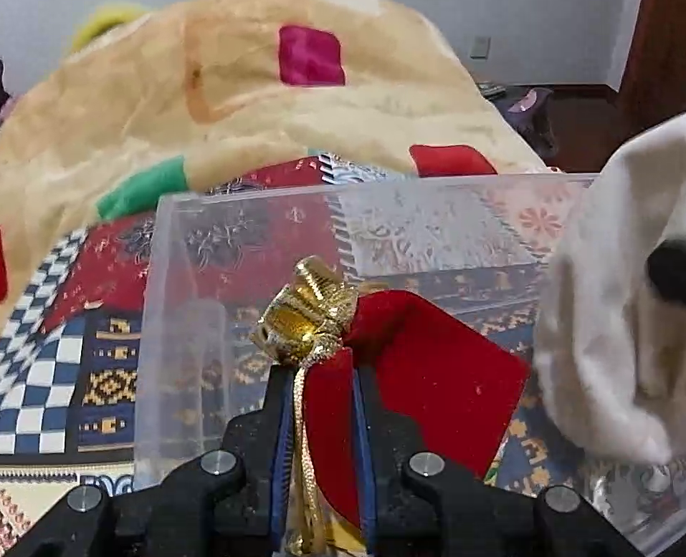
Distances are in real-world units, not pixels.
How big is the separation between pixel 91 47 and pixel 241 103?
0.260 meters

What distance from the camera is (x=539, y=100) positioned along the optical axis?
119.4 cm

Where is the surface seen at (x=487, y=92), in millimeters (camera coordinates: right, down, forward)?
(441, -559, 1202)

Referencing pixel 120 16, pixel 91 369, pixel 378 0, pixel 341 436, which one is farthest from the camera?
pixel 120 16

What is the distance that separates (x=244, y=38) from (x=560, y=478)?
53.2 centimetres

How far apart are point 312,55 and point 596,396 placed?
504mm

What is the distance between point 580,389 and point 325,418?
0.271ft

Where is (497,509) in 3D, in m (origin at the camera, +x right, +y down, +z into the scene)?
(0.028, 0.041, 0.067)

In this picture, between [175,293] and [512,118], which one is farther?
[512,118]

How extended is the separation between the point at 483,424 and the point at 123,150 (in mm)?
467

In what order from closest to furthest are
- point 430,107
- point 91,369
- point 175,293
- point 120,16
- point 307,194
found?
point 175,293 → point 307,194 → point 91,369 → point 430,107 → point 120,16

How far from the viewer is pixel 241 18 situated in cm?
47.3

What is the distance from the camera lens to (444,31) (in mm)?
1380

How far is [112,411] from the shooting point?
6.78 inches

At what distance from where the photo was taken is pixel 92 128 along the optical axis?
44.1 cm

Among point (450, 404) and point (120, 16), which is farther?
point (120, 16)

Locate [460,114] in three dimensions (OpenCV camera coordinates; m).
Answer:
(0.153, -0.211, 0.529)

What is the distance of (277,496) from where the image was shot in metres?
0.073

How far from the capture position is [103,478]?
149mm

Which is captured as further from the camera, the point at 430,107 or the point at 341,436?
the point at 430,107

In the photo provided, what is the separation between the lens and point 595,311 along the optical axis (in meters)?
0.119

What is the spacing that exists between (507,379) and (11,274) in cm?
46.3

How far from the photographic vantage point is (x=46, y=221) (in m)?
0.379
